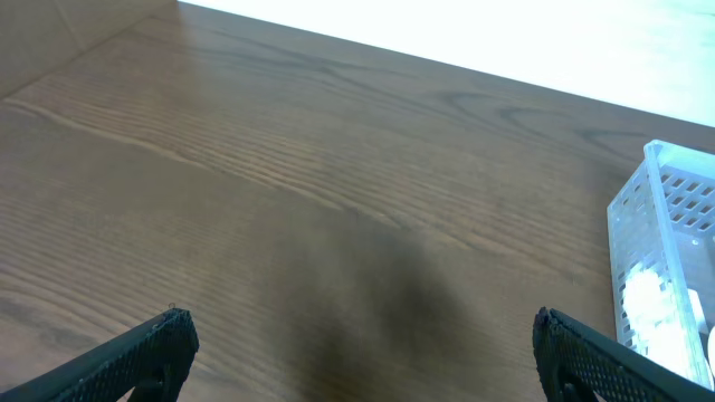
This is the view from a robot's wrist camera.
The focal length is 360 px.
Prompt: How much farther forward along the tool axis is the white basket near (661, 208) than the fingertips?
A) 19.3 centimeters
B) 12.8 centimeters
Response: A) 19.3 centimeters

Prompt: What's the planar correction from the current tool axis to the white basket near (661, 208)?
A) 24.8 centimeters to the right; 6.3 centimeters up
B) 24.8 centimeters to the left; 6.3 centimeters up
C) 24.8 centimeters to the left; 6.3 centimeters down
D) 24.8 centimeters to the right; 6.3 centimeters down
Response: D) 24.8 centimeters to the right; 6.3 centimeters down

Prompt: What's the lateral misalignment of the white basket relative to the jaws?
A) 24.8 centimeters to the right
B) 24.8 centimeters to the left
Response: A) 24.8 centimeters to the right

